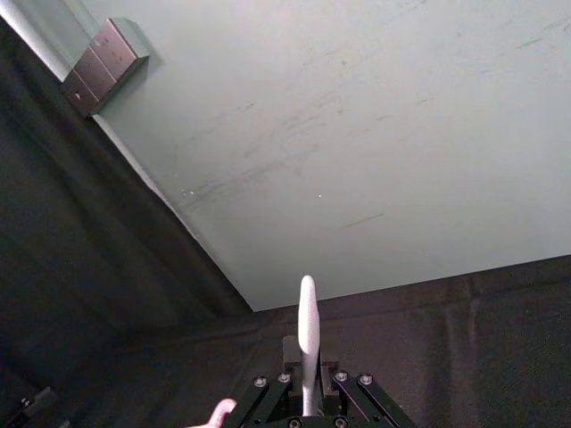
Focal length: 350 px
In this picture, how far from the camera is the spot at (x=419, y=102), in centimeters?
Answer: About 59.9 centimeters
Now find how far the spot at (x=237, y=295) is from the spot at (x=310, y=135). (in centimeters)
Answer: About 56.0 centimeters
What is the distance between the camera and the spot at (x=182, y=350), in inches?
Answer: About 23.8 inches
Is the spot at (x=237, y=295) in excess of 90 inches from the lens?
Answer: No
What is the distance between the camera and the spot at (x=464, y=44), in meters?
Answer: About 0.530 meters
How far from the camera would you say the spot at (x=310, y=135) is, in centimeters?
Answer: About 70.6 centimeters
